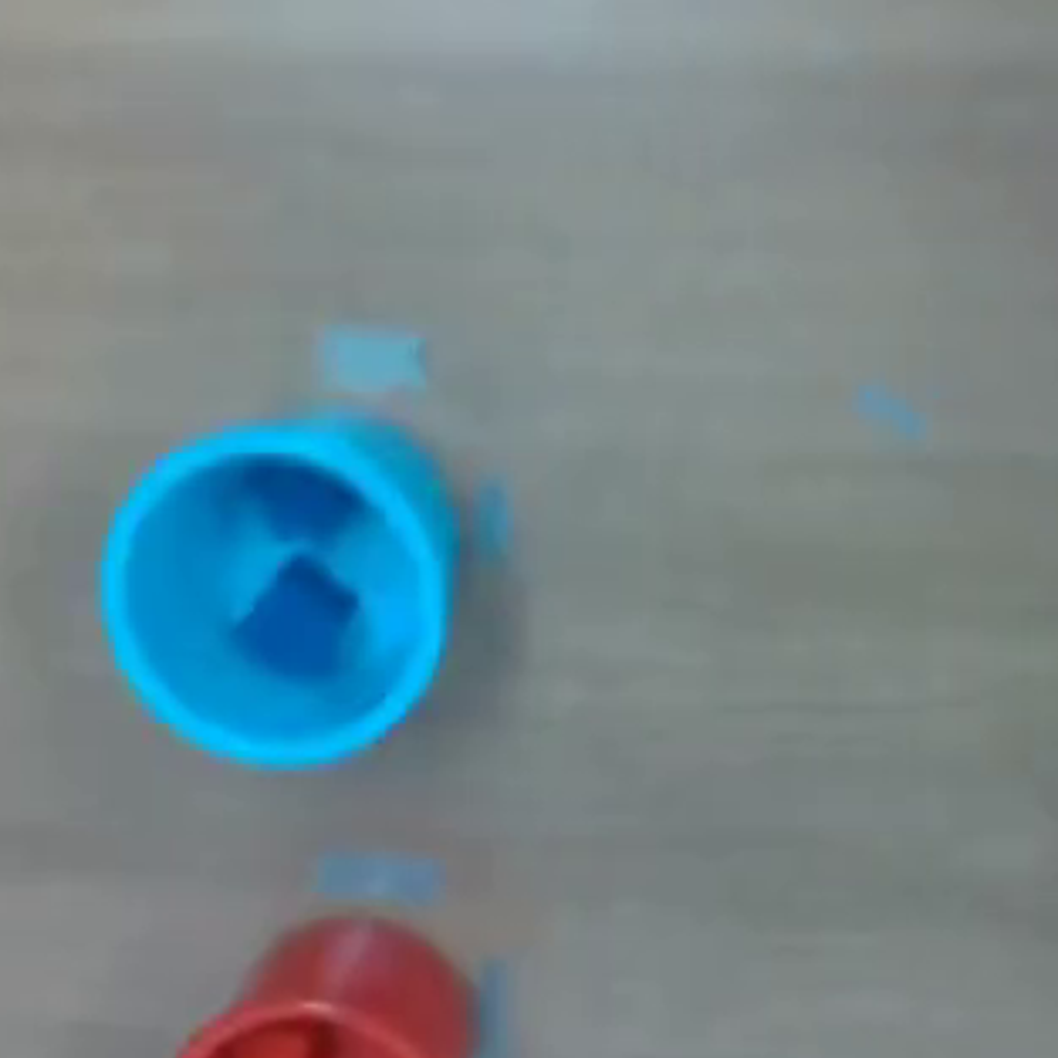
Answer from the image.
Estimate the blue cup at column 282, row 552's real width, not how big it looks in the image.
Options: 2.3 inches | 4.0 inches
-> 4.0 inches
